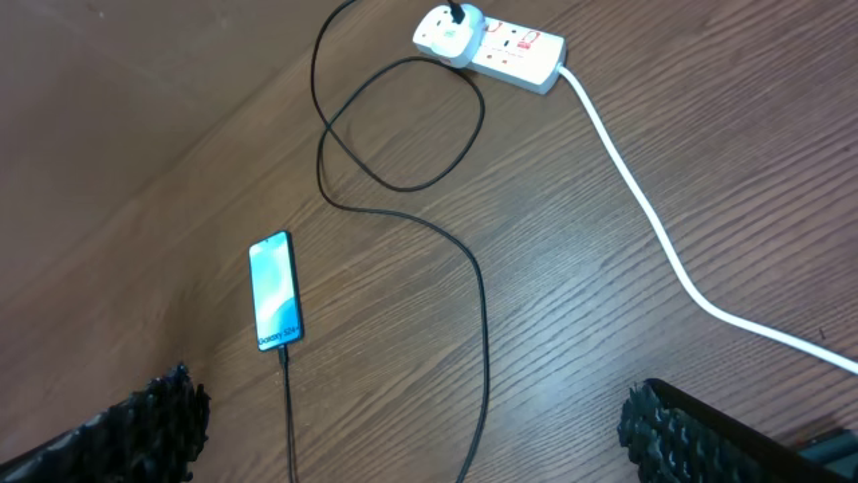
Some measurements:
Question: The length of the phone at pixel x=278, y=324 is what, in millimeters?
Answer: Around 154 millimeters.

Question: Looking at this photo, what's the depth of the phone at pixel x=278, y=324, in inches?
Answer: Around 23.1 inches.

